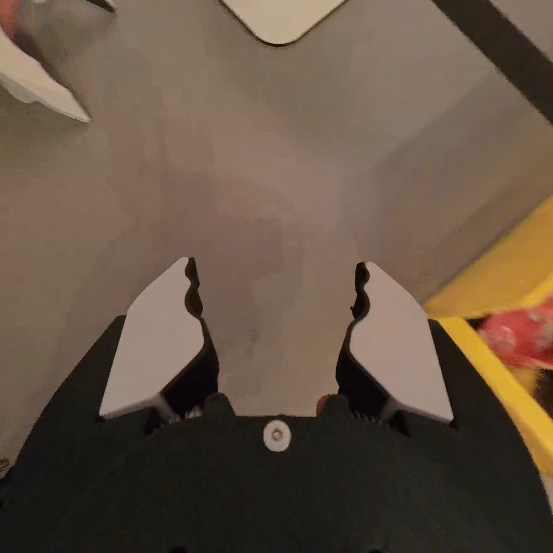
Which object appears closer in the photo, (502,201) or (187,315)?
(187,315)

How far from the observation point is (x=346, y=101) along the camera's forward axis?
0.225m

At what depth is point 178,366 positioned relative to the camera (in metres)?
0.067

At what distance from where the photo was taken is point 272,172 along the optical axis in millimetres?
218

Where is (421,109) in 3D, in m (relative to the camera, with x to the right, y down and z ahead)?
(0.140, -0.161, 0.224)

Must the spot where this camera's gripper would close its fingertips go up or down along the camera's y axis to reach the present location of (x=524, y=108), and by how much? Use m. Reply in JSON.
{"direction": "up", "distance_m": 0.152}

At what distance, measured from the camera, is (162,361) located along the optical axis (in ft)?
0.225

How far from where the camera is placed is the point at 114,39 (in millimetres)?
228

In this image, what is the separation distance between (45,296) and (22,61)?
0.185 m

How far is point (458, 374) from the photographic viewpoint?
2.61 inches

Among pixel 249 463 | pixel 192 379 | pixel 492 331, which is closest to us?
pixel 249 463

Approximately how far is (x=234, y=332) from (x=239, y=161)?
0.520 ft

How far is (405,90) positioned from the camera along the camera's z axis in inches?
8.89

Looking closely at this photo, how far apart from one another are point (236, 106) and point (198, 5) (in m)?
0.114

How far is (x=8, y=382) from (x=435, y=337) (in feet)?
1.037

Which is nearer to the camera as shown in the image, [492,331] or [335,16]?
[492,331]

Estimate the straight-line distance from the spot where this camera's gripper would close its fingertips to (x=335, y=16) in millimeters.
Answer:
272

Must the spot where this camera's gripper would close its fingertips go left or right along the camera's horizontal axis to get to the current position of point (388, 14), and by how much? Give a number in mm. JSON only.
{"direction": "right", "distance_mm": 112}

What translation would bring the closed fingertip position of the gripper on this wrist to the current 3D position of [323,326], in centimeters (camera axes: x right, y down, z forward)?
(4.1, 5.4, 6.2)

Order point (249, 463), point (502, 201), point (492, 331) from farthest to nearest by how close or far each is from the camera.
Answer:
point (502, 201)
point (492, 331)
point (249, 463)

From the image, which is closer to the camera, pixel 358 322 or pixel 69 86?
pixel 358 322

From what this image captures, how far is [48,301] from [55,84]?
184 millimetres

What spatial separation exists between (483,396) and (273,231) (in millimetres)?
178

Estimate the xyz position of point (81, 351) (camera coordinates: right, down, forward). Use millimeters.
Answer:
(-170, 65, 202)

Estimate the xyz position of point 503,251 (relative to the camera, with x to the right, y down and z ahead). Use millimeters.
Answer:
(177, -20, 180)

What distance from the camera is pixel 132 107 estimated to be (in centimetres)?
22.3

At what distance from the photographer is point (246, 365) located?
202 millimetres
